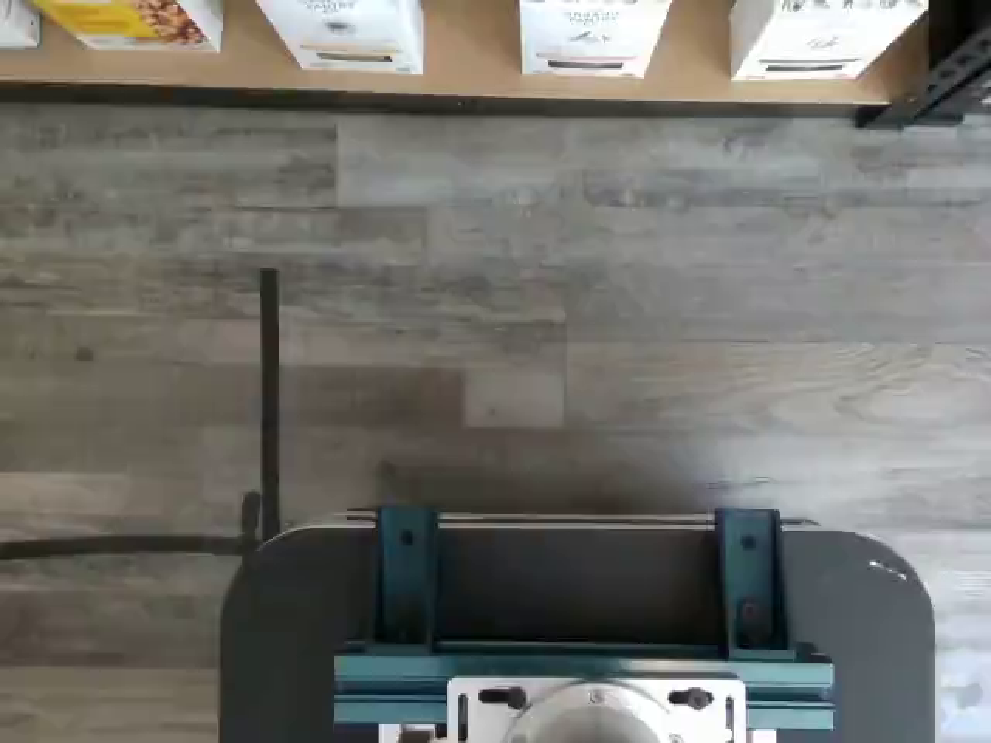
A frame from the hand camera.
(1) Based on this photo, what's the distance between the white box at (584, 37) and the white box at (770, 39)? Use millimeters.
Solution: 157 millimeters
